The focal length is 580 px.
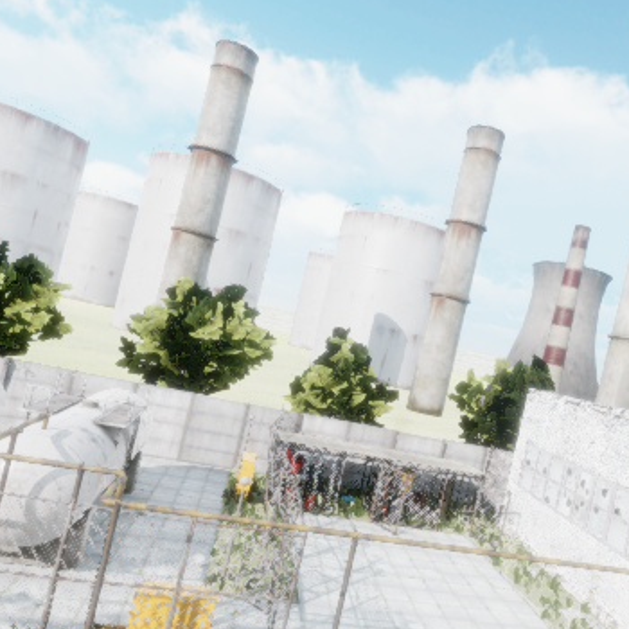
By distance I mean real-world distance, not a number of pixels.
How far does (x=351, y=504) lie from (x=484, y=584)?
8.90 metres

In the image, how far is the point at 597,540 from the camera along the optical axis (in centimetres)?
2162

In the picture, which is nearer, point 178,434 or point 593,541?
point 593,541

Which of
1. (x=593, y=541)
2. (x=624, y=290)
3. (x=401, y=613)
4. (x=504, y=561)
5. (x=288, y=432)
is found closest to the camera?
(x=401, y=613)

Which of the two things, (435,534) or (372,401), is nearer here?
(435,534)

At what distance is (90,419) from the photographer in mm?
20867

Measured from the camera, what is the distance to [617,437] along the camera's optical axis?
2180cm

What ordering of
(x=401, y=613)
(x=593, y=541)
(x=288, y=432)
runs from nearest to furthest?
(x=401, y=613) → (x=593, y=541) → (x=288, y=432)

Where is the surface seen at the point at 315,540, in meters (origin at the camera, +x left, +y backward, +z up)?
(-0.18, -24.15, -9.51)

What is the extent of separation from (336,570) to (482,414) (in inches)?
782

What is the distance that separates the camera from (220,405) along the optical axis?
32.6 meters

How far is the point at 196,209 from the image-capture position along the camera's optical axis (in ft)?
255

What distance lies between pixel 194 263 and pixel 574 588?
210ft

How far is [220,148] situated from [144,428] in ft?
193

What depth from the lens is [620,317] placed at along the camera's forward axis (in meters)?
32.7

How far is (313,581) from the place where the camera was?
20149 mm

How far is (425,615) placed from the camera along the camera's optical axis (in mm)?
18747

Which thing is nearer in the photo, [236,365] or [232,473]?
[232,473]

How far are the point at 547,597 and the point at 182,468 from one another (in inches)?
751

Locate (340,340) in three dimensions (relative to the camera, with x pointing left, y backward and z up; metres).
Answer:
(-1.83, -35.79, -1.70)

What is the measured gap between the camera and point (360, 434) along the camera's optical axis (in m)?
33.4

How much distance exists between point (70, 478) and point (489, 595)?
1530 cm

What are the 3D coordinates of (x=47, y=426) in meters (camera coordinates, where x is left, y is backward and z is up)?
(7.65, -18.59, -3.39)
